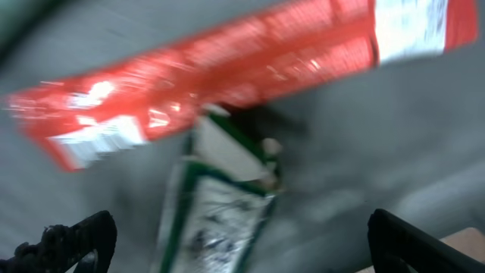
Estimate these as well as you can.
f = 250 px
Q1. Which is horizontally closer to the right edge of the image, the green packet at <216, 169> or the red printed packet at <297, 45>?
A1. the red printed packet

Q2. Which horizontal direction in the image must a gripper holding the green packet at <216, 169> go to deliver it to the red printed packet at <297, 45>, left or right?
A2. right

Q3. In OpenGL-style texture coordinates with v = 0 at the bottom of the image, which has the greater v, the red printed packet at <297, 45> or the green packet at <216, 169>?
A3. the red printed packet

